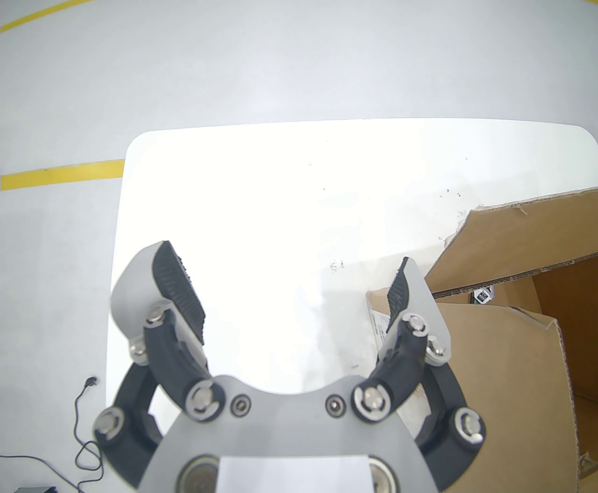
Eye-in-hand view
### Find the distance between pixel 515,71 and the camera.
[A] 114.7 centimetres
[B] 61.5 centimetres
A

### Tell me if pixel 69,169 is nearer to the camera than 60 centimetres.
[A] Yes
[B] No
B

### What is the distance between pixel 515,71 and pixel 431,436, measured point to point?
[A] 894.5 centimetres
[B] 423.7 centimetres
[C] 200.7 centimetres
C

